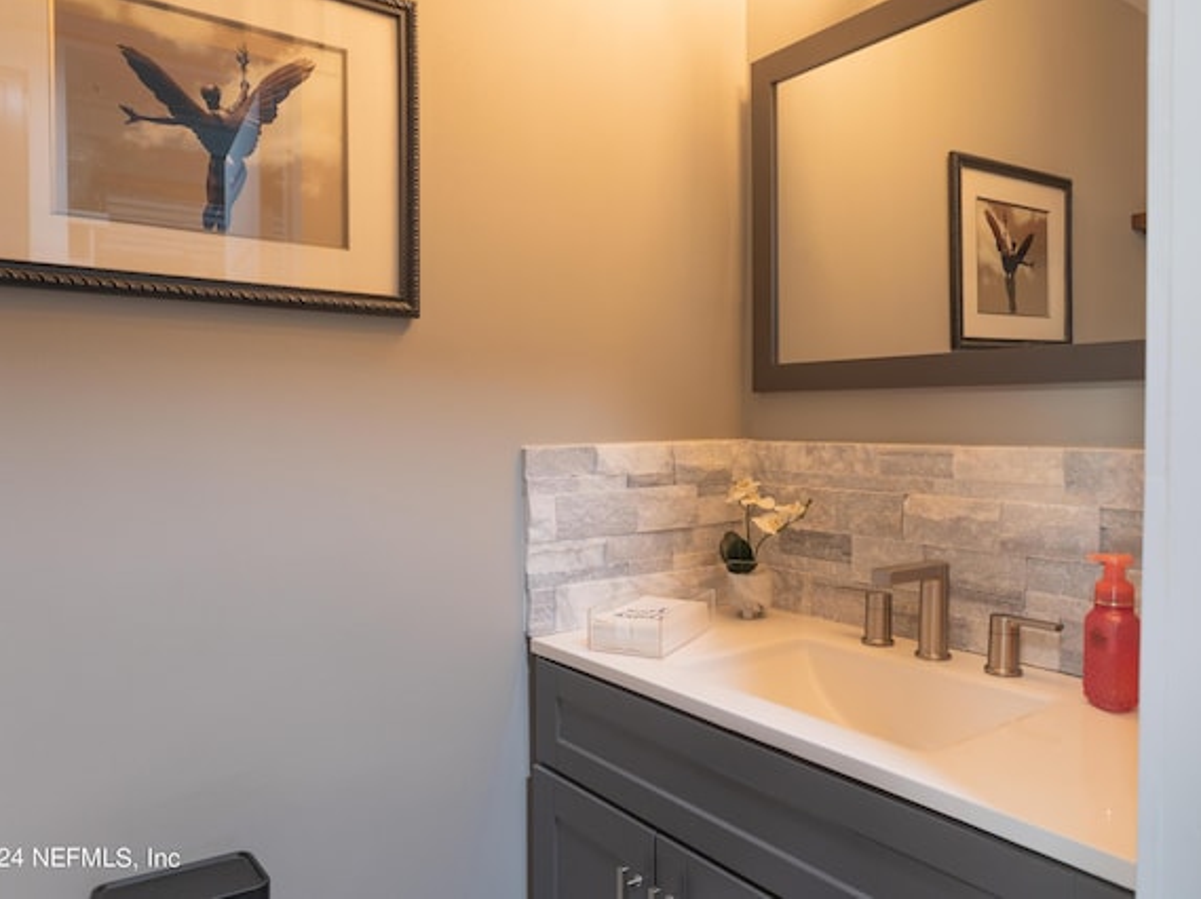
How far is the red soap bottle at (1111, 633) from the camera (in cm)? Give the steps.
Edges: (1112, 552), (1112, 713)
Physical size ≈ 23.1 cm
Size in the image = 713 - 552 = 161 px
Focal length ≈ 830 px
Depth = focal length · physical size / size in the image = 830 · 23.1 / 161 = 119.1 cm
